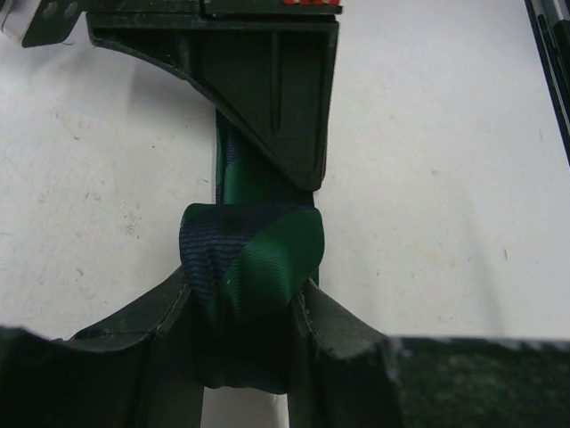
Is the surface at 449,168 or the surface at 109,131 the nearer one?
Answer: Looks like the surface at 109,131.
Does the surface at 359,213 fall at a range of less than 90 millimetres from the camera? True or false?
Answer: False
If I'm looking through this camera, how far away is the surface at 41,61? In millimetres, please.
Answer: Maybe 204 millimetres.
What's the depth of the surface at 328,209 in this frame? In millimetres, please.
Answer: Maybe 203 millimetres.
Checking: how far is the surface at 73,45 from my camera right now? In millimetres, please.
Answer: Depth: 213 millimetres.
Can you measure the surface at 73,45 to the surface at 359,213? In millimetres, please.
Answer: Approximately 187 millimetres.
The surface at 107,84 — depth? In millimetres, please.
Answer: Estimated at 207 millimetres.
